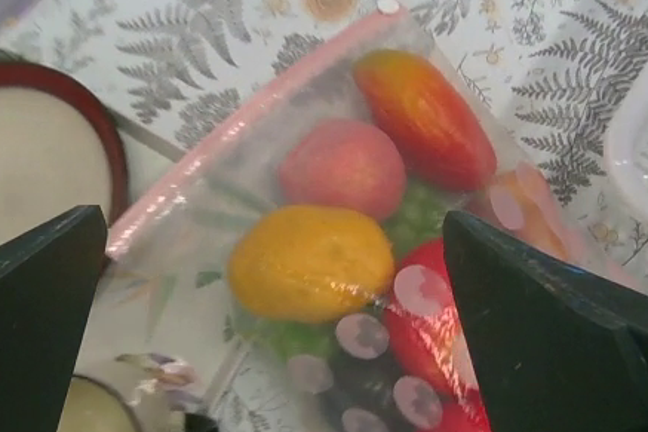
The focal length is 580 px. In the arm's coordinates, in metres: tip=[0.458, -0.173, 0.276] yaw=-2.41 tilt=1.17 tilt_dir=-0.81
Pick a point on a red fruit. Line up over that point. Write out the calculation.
Red fruit: at (442, 141)
Where the gripper would land: (298, 272)
Gap right in the image ≈ 0.086 m
Gap up in the image ≈ 0.083 m
Image right, in the arm's axes = (cos(yaw), sin(yaw)) = (cos(-2.41), sin(-2.41)) = (-0.744, -0.668)
Image up, in the arm's axes = (-sin(yaw), cos(yaw)) = (0.668, -0.744)
Move = gap right * image right + gap up * image up = 0.086 * (-0.744, -0.668) + 0.083 * (0.668, -0.744) = (-0.009, -0.119) m
Goal = tip + move = (0.458, -0.173) + (-0.009, -0.119) = (0.449, -0.292) m
Distance to move = sqrt((-0.009)^2 + (-0.119)^2) = 0.119 m
Already lined up (within 0.02 m)? 0.119 >= 0.02, so no
